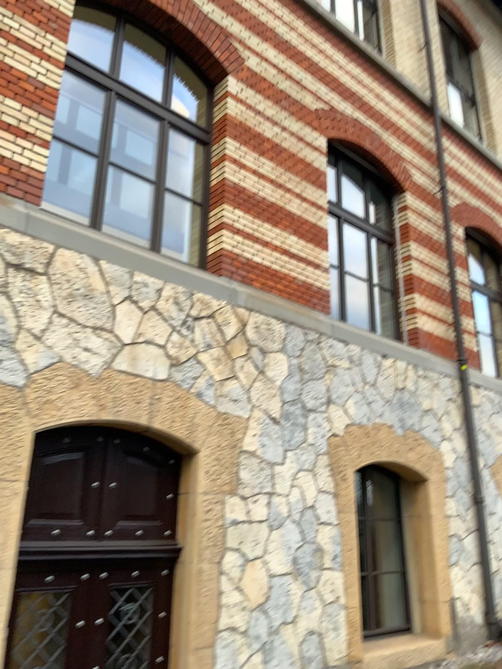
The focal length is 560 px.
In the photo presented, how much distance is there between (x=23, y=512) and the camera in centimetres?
360

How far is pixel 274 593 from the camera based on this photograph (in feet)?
15.0

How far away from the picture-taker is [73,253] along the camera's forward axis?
13.4 feet

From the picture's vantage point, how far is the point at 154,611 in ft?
13.5

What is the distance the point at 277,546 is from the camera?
15.4 ft

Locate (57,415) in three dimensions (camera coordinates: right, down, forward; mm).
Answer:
(-1285, 588, 3713)

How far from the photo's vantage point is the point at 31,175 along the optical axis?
165 inches

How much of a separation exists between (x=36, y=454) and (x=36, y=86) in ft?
9.26

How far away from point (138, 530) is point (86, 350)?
1428mm

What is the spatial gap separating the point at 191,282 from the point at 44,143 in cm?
157

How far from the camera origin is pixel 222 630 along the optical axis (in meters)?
4.14

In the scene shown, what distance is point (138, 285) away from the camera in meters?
4.40

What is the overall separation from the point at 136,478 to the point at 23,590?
107cm

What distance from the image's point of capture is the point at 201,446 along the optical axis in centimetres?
445

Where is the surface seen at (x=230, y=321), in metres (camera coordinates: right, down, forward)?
(-0.18, -0.05, 4.96)

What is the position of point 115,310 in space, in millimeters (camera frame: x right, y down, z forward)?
(-1021, -125, 4207)

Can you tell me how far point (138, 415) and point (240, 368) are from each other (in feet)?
3.71
